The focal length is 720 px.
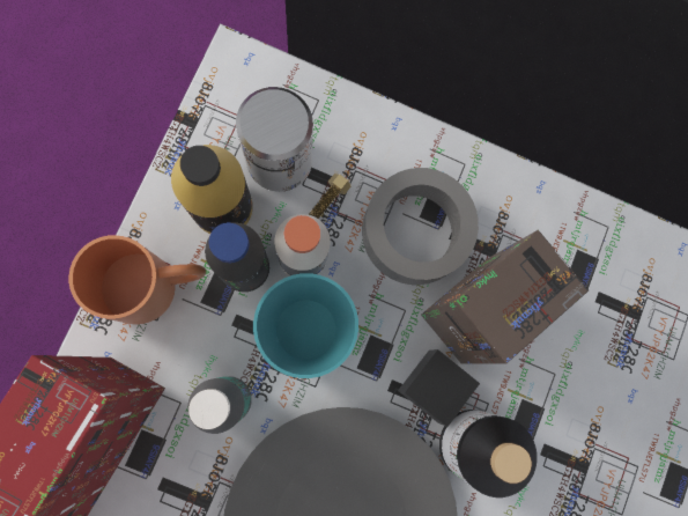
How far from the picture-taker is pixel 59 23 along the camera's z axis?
4.727ft

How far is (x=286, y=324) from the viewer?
715 millimetres

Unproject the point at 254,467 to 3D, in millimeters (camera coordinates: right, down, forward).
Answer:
(-83, 197, 682)

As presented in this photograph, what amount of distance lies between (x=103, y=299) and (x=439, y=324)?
1.062 feet

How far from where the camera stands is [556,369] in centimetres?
72.6

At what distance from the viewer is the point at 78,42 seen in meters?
1.437

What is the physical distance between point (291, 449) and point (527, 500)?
239mm

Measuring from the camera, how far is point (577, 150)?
3.611 ft

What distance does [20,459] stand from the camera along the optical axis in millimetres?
494

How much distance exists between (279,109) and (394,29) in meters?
0.422

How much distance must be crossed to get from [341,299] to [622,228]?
1.053 feet

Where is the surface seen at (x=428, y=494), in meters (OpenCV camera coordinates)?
(0.081, 0.227, 0.690)

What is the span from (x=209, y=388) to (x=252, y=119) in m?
0.227

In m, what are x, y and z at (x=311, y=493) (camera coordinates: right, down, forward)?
(-0.031, 0.225, 0.693)

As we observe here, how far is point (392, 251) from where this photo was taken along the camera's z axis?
68.6 centimetres

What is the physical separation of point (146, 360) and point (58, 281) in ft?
2.447

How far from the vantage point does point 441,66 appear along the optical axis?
1.027 metres

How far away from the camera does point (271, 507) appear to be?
0.687 meters
